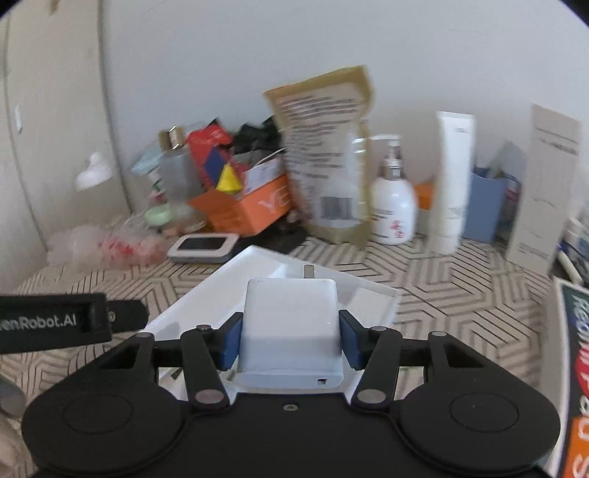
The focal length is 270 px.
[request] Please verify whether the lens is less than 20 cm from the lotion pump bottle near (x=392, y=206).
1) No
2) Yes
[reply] 1) No
